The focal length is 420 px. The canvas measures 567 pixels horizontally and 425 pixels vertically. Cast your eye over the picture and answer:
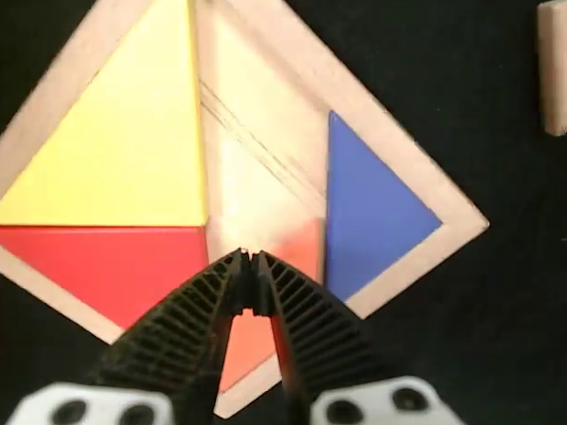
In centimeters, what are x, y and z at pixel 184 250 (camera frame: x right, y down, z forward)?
(-3.2, 1.2, 13.4)

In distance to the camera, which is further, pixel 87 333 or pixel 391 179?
pixel 87 333

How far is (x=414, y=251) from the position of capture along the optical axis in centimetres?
13.7

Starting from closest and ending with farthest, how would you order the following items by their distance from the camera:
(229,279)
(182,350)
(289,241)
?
(182,350)
(229,279)
(289,241)

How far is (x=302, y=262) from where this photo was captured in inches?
5.67

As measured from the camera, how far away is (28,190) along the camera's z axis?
0.12 meters

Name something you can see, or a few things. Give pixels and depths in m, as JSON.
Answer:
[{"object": "yellow triangle", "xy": [127, 150], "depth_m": 0.121}, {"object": "red triangle", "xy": [108, 265], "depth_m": 0.137}, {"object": "dark blue triangle", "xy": [366, 216], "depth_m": 0.133}]

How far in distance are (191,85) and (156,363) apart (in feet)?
0.24

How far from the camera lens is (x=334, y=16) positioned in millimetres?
114

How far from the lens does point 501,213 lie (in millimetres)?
138

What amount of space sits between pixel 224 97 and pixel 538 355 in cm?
15.0

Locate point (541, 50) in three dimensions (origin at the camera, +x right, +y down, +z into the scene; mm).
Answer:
(69, -44, 113)

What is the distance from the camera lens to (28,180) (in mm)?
124

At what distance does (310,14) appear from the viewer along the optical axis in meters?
0.11

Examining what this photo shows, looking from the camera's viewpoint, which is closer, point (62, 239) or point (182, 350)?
point (182, 350)

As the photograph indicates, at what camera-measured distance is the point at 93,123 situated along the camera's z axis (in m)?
0.12

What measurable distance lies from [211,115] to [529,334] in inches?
5.49

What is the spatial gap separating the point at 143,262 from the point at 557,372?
0.16 meters
